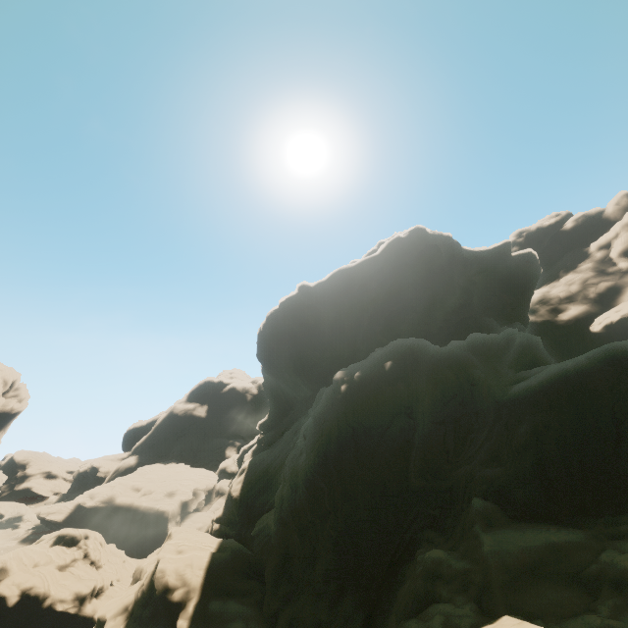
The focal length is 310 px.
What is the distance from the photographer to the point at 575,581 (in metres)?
14.5

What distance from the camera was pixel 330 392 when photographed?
2798cm

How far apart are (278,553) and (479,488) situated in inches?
753

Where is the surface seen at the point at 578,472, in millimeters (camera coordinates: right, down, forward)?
(16409, 9834, 19484)

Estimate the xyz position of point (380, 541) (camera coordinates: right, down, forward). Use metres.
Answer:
(4.91, 16.83, 23.27)

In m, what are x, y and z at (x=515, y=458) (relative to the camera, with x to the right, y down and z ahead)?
(14.47, 10.39, 22.53)

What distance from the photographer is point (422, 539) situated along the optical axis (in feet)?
75.9

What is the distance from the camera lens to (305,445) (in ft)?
92.1

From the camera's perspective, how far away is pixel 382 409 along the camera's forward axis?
25172mm

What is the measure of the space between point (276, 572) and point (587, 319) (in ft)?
274

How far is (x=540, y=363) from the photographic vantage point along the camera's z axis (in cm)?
3484

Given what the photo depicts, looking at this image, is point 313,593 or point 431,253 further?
point 431,253

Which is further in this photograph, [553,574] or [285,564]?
[285,564]

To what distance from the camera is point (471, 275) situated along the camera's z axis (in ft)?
163

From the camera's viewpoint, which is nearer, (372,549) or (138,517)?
(372,549)

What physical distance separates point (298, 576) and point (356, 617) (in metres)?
6.75

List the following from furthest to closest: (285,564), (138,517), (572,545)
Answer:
1. (138,517)
2. (285,564)
3. (572,545)

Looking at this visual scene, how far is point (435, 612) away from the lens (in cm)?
1404

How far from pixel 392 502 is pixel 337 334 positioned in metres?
26.8

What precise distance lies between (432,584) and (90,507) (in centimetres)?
8034

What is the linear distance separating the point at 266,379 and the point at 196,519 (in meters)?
37.1

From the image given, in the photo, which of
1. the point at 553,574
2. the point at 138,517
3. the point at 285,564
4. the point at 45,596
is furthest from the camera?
the point at 138,517

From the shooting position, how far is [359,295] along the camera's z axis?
45938 millimetres
